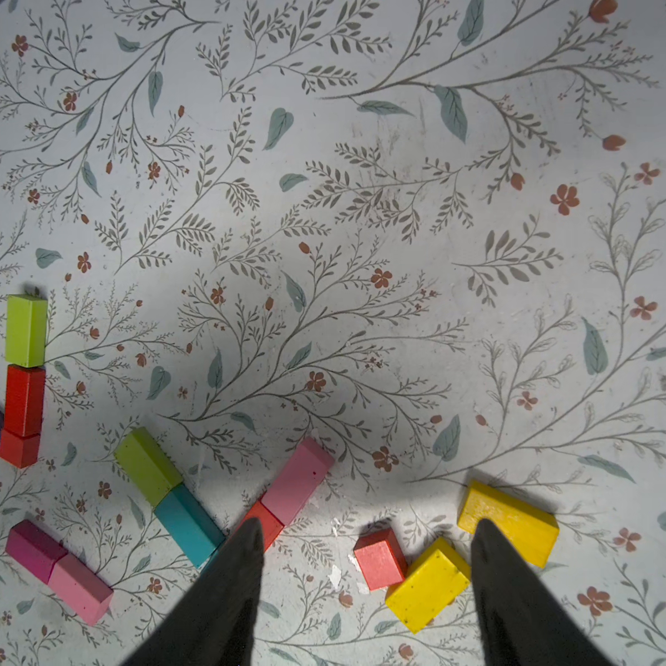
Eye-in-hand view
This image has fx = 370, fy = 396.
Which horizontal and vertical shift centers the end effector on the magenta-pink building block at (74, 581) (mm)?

283 millimetres to the left; 273 millimetres down.

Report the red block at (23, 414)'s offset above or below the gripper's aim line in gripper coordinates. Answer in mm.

142 millimetres down.

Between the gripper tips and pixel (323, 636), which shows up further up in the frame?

The gripper tips.

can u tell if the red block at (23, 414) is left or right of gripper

Left.

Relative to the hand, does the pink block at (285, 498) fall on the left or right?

Left.

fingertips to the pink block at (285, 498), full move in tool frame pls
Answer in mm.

68 millimetres to the left; 153 millimetres down; 141 millimetres forward.

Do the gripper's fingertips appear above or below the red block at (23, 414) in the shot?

Below.

